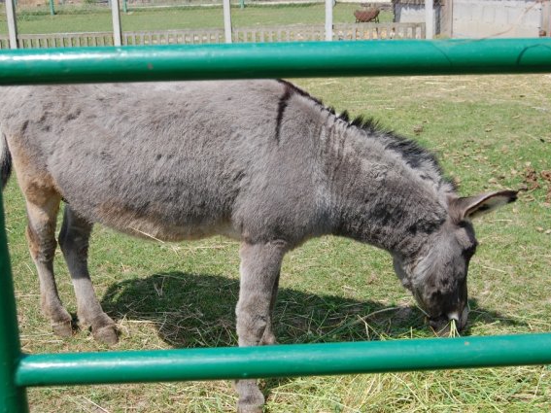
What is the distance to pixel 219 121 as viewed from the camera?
374 cm

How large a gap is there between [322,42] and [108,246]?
4.99 metres

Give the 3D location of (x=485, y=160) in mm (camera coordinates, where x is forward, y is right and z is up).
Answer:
(7526, 2380, 518)

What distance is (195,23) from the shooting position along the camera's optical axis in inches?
1049

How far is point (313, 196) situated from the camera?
373cm

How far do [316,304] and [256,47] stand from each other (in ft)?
12.5

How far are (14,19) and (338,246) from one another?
11.6m

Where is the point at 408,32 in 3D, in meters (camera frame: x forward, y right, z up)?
(16.13, 3.23, 4.23)

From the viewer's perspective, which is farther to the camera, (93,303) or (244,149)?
(93,303)

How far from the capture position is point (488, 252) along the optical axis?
562cm

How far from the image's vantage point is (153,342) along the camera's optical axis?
4.44 m

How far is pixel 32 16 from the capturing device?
28.8 metres

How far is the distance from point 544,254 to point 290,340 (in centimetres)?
245

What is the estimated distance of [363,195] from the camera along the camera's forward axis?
151 inches

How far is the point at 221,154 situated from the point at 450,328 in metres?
1.81

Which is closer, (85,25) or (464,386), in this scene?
(464,386)

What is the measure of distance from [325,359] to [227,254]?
449 centimetres

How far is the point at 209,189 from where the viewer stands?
3.76m

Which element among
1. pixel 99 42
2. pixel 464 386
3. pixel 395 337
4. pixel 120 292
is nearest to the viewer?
pixel 464 386

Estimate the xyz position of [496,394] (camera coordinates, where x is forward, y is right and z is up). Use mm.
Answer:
(3580, 1190, -1011)

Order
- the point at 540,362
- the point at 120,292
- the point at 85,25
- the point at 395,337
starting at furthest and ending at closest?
the point at 85,25
the point at 120,292
the point at 395,337
the point at 540,362

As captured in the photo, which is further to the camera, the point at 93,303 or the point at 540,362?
the point at 93,303

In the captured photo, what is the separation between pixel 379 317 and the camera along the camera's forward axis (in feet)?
15.4
